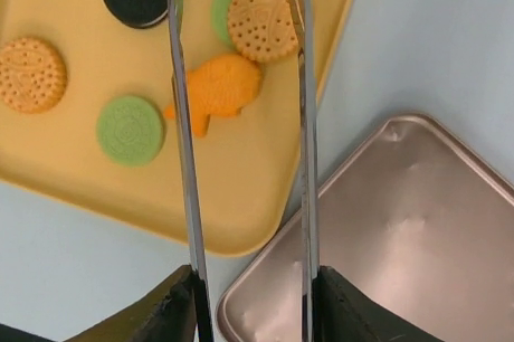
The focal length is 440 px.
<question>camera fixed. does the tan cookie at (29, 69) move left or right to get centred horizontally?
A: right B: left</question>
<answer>A</answer>
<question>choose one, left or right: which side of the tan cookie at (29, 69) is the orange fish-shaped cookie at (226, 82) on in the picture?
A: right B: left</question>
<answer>A</answer>
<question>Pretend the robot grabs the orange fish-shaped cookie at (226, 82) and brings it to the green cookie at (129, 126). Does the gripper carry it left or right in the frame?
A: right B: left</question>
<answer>B</answer>
